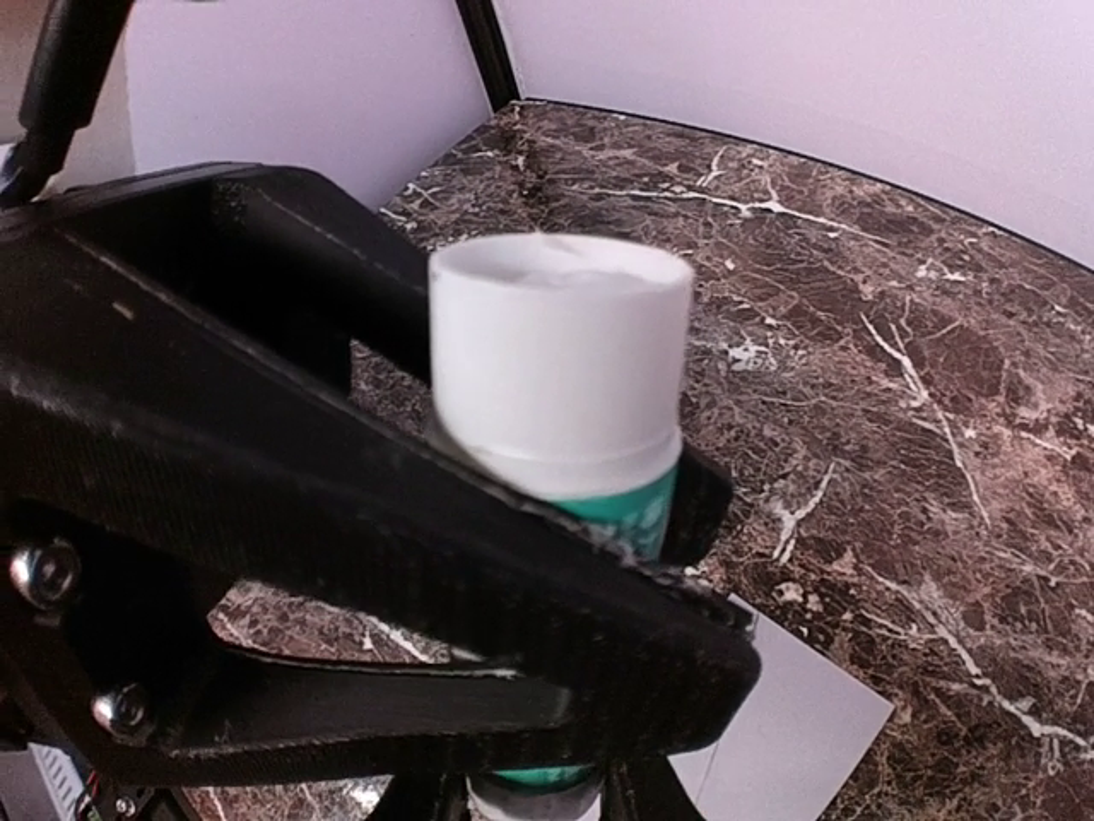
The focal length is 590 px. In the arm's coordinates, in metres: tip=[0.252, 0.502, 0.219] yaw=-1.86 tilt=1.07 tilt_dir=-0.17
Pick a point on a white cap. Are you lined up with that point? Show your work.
White cap: pixel (559, 329)
Spot straight below the gripper: (533, 709)
Offset right in the picture ≈ 0.018 m
Offset up in the picture ≈ 0.018 m
Picture right, in the arm's axes = (cos(yaw), sin(yaw)) = (cos(-1.86), sin(-1.86)) = (-0.285, -0.958)
Picture up, in the arm's axes = (-sin(yaw), cos(yaw)) = (0.958, -0.285)
Move = offset right × picture right + offset up × picture up = 0.018 × (-0.285, -0.958) + 0.018 × (0.958, -0.285) = (0.012, -0.022) m
Target = tip + move = (0.252, 0.502) + (0.012, -0.022) = (0.264, 0.480) m
Distance to move = √(0.012² + (-0.022)²) = 0.025 m
Lined up (within 0.02 m)? 0.025 ≥ 0.02, so no
